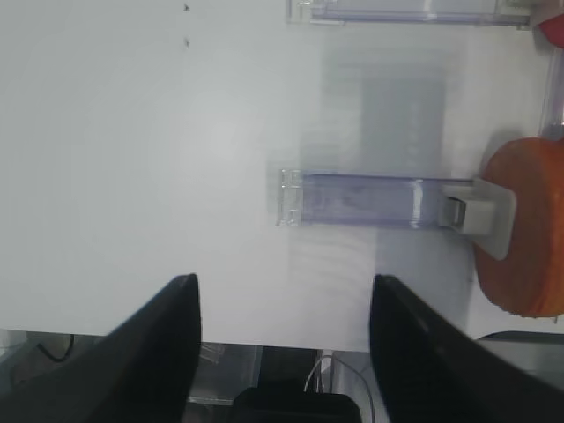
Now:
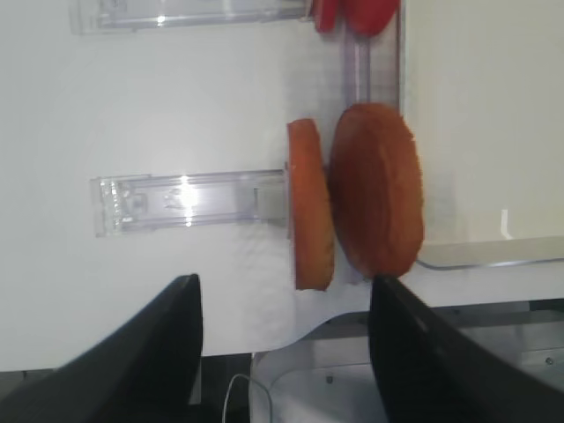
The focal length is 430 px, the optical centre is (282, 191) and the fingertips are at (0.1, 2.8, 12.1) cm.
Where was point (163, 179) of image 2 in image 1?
[348, 177]
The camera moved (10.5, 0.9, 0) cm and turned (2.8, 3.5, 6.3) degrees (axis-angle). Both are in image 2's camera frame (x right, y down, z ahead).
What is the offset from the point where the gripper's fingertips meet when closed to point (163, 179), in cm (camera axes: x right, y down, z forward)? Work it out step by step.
In image 1: (348, 177)
Lens distortion: small
With the camera's turn undone = (348, 177) rotated by (-2.8, -3.5, -6.3) degrees = (321, 192)
Parallax in x = 321 - 163 = 158 px
Pixels from centre = 321 - 282 = 39 px
Depth = (focal length × move right - pixels from centre × move ahead) / parallax = (430 × 10.5 - 39 × 0) / 158 = (4515 - 0) / 158 = 4515 / 158 = 28.6 cm
Right of the camera = (x - centre x) × depth / focal length = (163 - 282) × 28.6 / 430 = -7.9 cm
Down from the camera = (y - centre y) × depth / focal length = (179 - 191) × 28.6 / 430 = -0.8 cm
From the fingertips = (right, down, depth) - fingertips = (-7.9, -0.8, 28.6) - (0.1, 2.8, 12.1) = (-8.0, -3.6, 16.5) cm
Would closing now pinch that exact spot? no
